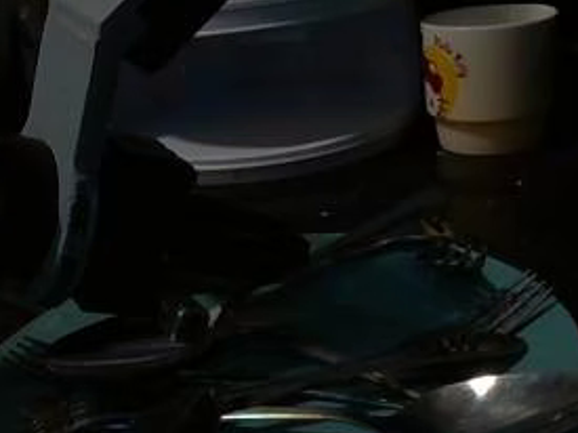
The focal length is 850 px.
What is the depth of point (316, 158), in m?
0.543
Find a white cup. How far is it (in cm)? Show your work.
Position in the image: (486, 53)
Endpoints: (425, 79), (551, 79)
Span in pixels = 551 - 425 = 126 px
Real span ≈ 7.8 cm
Depth = focal length · real span / span in pixels = 850 · 7.8 / 126 = 52.6 cm
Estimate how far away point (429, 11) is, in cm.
63.5
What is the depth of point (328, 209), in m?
0.491
